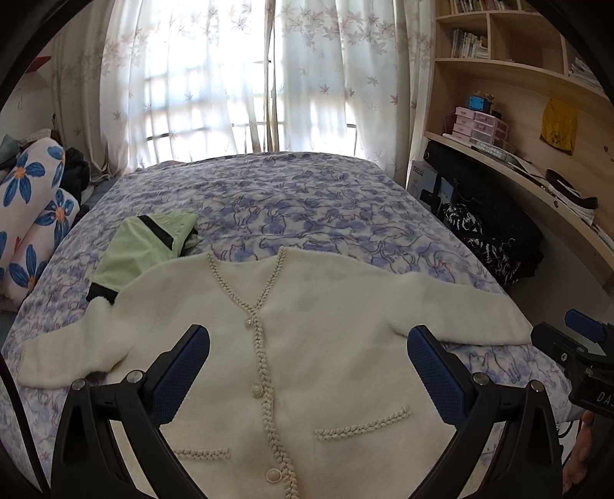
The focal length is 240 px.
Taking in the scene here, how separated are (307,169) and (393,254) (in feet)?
2.009

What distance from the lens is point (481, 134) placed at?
2.563 feet

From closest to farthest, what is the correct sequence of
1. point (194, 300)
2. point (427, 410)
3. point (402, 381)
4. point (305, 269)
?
1. point (427, 410)
2. point (402, 381)
3. point (194, 300)
4. point (305, 269)

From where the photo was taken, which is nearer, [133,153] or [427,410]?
[427,410]

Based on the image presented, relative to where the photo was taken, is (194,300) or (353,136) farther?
(353,136)

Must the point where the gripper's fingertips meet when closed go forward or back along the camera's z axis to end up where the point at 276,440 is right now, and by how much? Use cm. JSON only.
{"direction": "forward", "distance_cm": 10.5}

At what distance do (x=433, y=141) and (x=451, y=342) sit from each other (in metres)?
1.123

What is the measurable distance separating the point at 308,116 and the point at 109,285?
124.8cm

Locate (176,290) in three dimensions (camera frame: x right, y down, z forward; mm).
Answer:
(-265, 61, 431)

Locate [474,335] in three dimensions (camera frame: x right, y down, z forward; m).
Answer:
(0.342, 0.152, 0.371)

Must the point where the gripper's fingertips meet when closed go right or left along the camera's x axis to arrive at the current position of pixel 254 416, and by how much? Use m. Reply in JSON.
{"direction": "left", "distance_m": 0.070}

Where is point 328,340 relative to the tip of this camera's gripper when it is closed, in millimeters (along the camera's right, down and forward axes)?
(39, 99, 250)

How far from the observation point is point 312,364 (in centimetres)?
34.6

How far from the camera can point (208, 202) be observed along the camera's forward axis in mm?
744

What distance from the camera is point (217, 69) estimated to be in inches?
35.10

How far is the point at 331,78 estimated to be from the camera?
1.004 m

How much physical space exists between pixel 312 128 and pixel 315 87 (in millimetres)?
257

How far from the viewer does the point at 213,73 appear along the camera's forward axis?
90.7cm

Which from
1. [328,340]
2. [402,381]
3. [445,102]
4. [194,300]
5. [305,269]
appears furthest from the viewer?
[445,102]

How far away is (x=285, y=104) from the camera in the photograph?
1100 millimetres

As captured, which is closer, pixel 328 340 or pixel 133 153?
pixel 328 340

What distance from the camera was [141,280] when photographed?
41.7 cm

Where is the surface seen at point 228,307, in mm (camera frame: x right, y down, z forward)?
(-147, 89, 430)

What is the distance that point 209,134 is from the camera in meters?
1.151

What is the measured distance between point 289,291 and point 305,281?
4.2 cm

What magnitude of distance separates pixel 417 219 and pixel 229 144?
1.107m

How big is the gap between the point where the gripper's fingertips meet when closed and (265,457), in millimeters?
242
